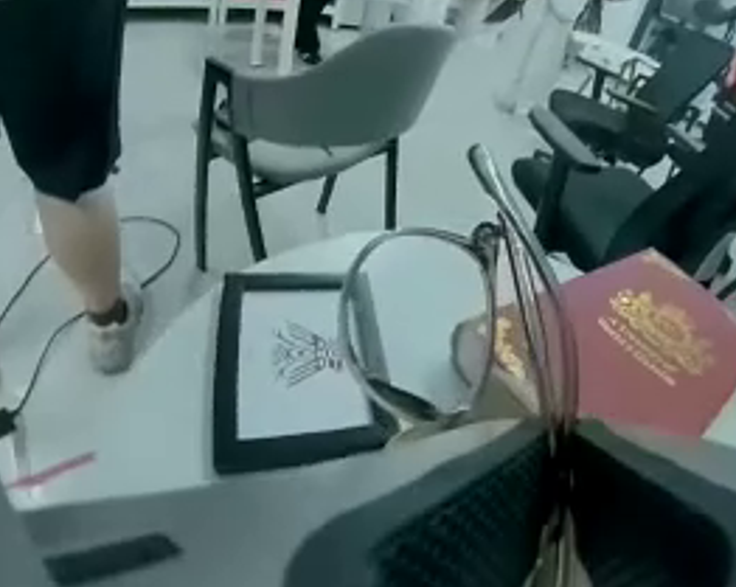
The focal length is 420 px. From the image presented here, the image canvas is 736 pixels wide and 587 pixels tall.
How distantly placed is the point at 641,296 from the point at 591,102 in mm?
1813

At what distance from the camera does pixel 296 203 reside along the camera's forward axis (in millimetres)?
1634

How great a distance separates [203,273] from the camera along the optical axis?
4.439 feet

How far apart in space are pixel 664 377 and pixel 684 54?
196.2cm

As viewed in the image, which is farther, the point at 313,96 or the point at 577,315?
the point at 313,96

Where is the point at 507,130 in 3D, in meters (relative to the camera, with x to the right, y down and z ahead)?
(0.826, -1.038, 2.474)

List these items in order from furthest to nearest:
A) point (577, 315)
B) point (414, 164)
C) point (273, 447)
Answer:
point (414, 164) → point (577, 315) → point (273, 447)

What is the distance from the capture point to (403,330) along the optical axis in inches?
14.48

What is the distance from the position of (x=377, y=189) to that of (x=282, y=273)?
1447 mm

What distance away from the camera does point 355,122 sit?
2.666 ft

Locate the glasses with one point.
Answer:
(422, 330)

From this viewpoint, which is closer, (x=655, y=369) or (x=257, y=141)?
(x=655, y=369)

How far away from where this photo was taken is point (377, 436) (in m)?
0.280

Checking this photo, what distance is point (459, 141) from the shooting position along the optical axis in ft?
7.362

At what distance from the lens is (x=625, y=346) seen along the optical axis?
0.299m

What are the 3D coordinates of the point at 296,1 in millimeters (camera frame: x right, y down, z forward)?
(-450, -1341, 1868)

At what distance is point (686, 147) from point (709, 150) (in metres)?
0.628

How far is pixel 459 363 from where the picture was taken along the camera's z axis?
0.323 m
